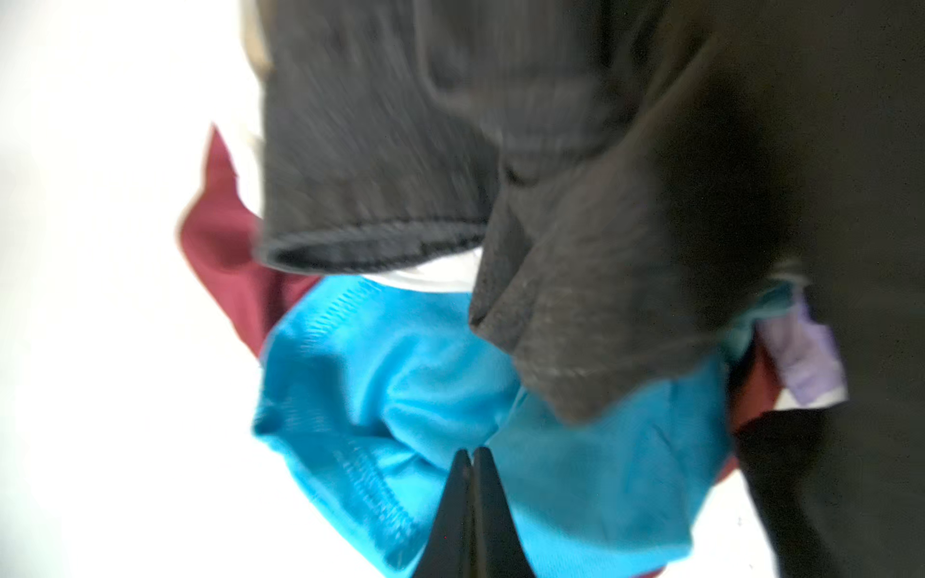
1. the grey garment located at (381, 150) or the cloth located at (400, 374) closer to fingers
The cloth is the closer one.
